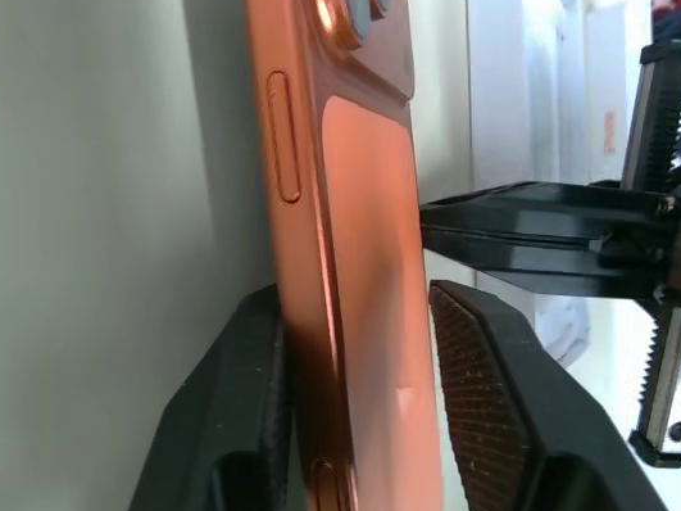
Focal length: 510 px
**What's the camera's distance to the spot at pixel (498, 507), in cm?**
6.6 centimetres

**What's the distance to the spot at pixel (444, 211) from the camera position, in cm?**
14.0 centimetres

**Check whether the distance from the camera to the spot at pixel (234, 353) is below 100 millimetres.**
Yep

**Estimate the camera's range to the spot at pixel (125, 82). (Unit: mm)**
79 millimetres

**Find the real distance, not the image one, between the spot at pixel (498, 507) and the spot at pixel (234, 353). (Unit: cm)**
4.0 centimetres

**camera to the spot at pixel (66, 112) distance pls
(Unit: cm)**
7.1 centimetres

